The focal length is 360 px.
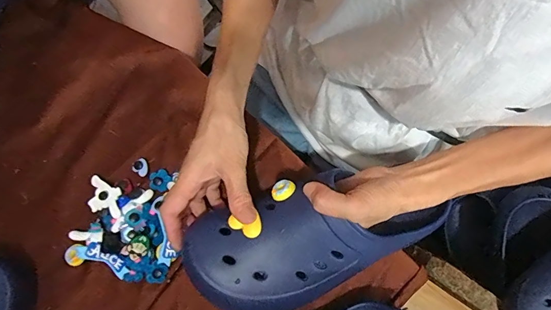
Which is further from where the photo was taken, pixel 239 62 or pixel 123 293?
pixel 123 293

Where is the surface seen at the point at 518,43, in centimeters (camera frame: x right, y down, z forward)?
(13.8, -6.3, 20.0)

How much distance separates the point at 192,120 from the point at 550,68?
356 mm

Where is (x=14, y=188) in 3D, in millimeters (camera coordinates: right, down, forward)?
(-307, 40, 439)

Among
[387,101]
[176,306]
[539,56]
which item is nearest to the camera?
[539,56]

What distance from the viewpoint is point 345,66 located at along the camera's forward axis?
339 mm

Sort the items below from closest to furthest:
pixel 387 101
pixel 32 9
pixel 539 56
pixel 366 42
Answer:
pixel 539 56 < pixel 366 42 < pixel 387 101 < pixel 32 9

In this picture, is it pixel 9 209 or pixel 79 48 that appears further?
pixel 79 48

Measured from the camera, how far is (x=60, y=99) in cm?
46.3

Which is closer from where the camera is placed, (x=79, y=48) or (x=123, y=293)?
(x=123, y=293)

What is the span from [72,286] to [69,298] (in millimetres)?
13

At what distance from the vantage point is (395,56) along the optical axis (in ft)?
0.892

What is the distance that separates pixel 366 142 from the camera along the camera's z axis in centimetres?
44.5

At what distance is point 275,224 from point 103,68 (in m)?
0.311

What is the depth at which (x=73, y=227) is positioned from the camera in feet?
1.398

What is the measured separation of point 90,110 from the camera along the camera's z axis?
0.458 m

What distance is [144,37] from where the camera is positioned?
48.2cm

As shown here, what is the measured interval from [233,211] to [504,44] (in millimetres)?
242

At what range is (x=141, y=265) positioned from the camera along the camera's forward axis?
1.327 ft

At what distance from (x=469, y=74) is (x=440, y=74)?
19mm

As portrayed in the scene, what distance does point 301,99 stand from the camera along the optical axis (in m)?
0.498

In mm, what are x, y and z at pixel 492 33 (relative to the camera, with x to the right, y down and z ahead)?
(123, -69, 201)

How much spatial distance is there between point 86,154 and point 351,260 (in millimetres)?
333
